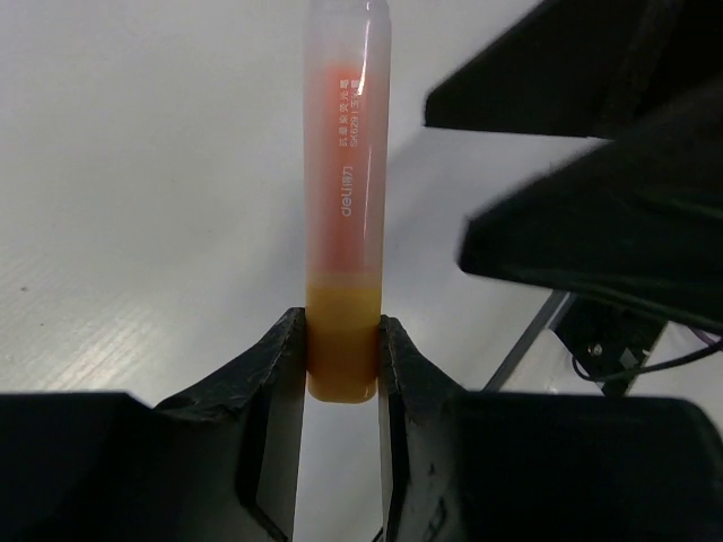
Input: If you measured straight from the spot at (201, 220) to the spot at (70, 321) with a ruler, what would you get in centimetres? Number only.
Output: 9.8
Input: What is the Euclidean distance between the spot at (436, 125) and the spot at (97, 146) in centimetres? Number only.
Output: 22.5
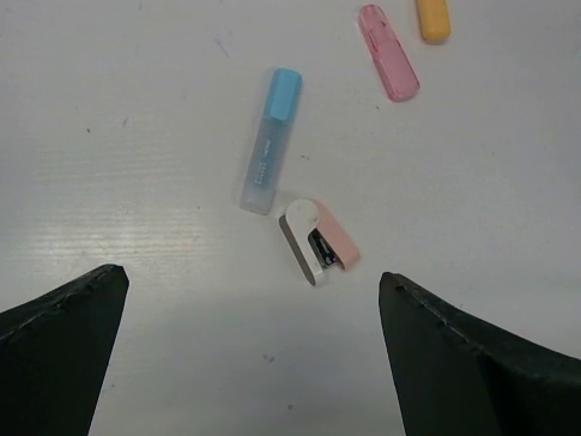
Input: If you measured straight from the spot at (381, 64) to the spot at (198, 231) with a ruler, what would you get in centimetres? Number only.
Output: 20.4
Input: What is the Euclidean distance between the spot at (67, 265) and the spot at (135, 369) in centimetres? Number only.
Output: 9.1
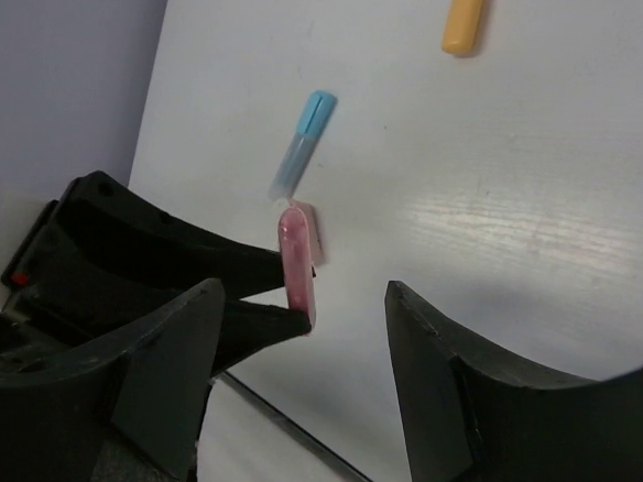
Input: If you measured straight from the spot at (232, 375) to the spot at (19, 106) with a ruler, what would you get in centimetres? Number only.
Output: 51.0
Input: What is the Euclidean distance between the spot at (193, 132) and the spot at (57, 9) in centimetres? Number only.
Output: 29.7
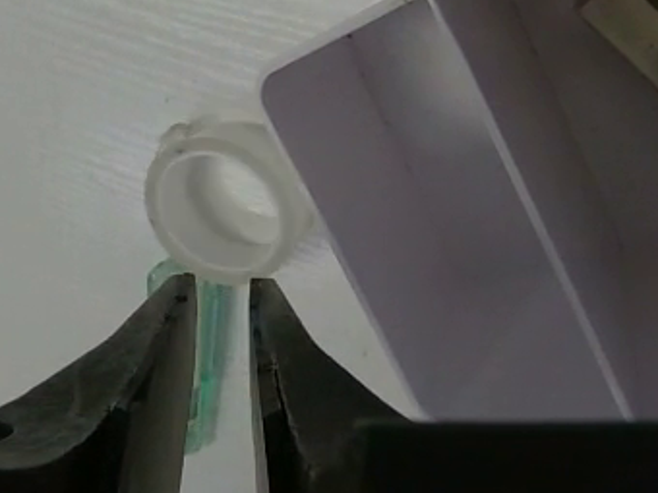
Input: If you measured straight from the spot at (169, 209) to the spot at (126, 308) with a ruler, what would you get in centimetres? Number only.
Output: 5.2
Input: What is the Euclidean distance between the spot at (318, 422) and the spot at (31, 68) in centimetres? Number only.
Output: 22.1
